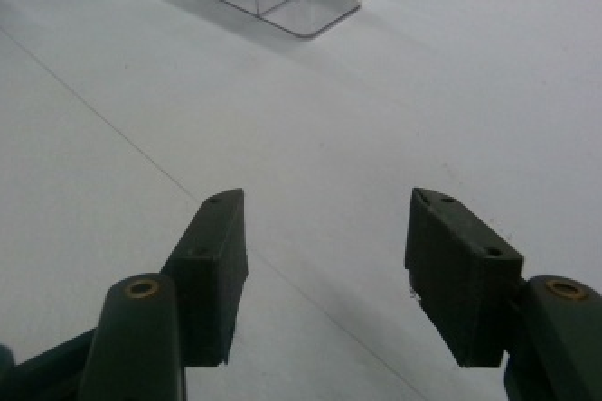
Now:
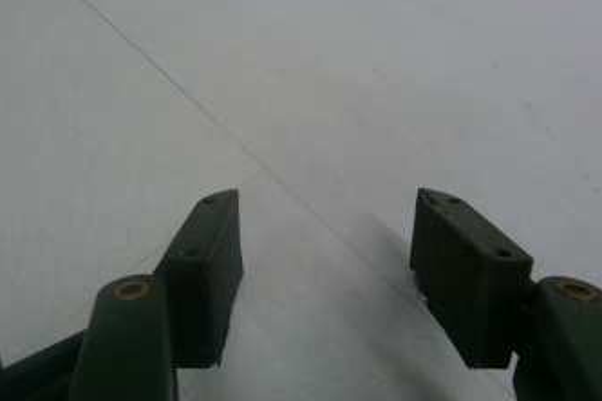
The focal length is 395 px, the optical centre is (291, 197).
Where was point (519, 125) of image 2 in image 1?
[440, 182]
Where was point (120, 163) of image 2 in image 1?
[114, 237]
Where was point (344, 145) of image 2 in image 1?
[297, 209]
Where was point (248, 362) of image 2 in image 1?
[219, 394]
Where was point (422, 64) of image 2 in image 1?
[360, 138]
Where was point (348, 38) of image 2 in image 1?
[300, 121]
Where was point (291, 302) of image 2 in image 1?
[254, 342]
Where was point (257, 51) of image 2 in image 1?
[226, 137]
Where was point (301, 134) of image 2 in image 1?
[261, 203]
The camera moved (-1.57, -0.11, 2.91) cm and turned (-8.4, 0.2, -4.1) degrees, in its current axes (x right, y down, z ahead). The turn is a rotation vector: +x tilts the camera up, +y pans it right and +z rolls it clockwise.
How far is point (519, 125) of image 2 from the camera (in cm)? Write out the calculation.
Same point in image 1: (440, 182)
Lens distortion: small
Without the rotation = (440, 182) rotated by (8.4, -0.2, 4.1) degrees = (443, 134)
Disparity in x = 443 - 519 = -76 px
Pixels from centre = 443 - 291 = 152 px
Depth = (focal length · move right - pixels from centre · move ahead) / disparity = (395 · (-1.57) - 152 · 2.91) / (-76) = (-620.15 - 442.32) / (-76) = -1062.47 / (-76) = 14.0 cm
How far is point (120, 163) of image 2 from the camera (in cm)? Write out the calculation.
Same point in image 1: (114, 237)
Lens distortion: small
Without the rotation = (114, 237) rotated by (8.4, -0.2, 4.1) degrees = (112, 166)
Disparity in x = 112 - 120 = -8 px, too small to triangulate
Depth by eye ≈ 13.1 cm
